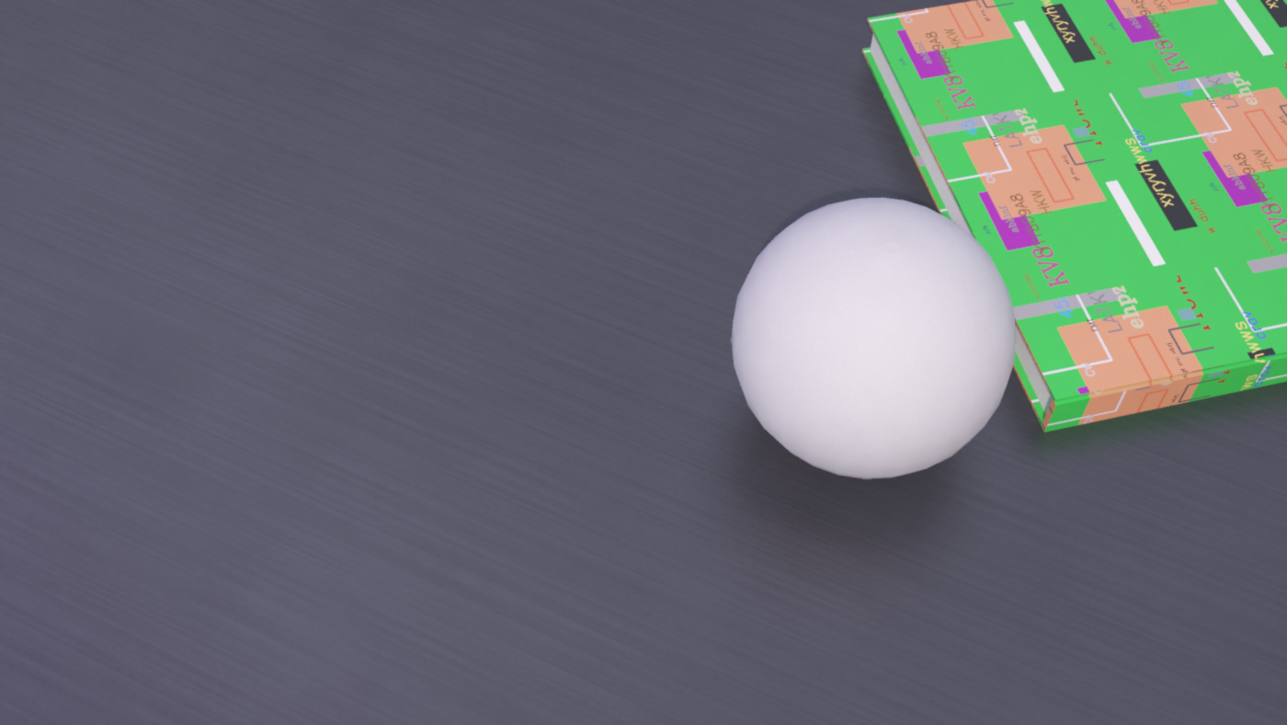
The estimated depth of the ball at [873, 338] from the camera is 31.6 cm.
From the viewpoint of this photo, the spot at pixel [994, 124] is 41.9 cm away.
The spot at pixel [61, 133] has a depth from the camera of 43.2 cm.
Seen from the camera, the spot at pixel [341, 240] lies at a depth of 40.9 cm.
The photo places the spot at pixel [872, 448] at a depth of 32.7 cm.
